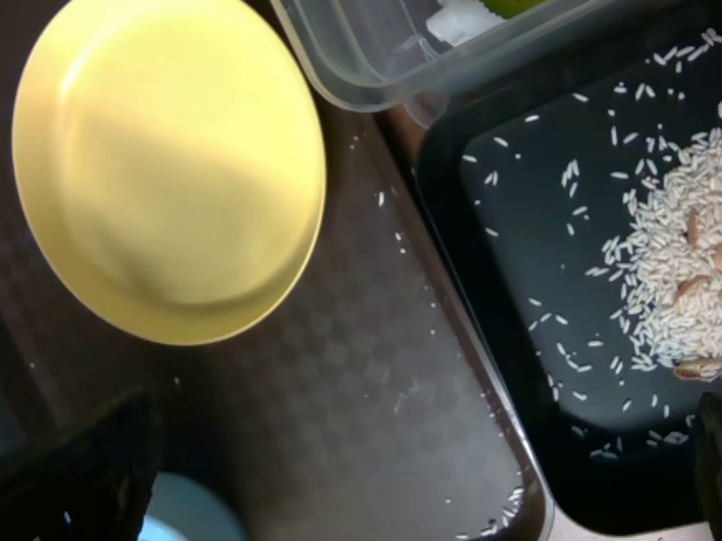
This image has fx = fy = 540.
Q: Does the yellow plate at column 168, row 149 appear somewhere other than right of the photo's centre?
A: yes
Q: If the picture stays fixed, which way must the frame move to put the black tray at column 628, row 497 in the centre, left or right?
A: right
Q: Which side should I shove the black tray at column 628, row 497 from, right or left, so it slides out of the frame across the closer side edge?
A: left
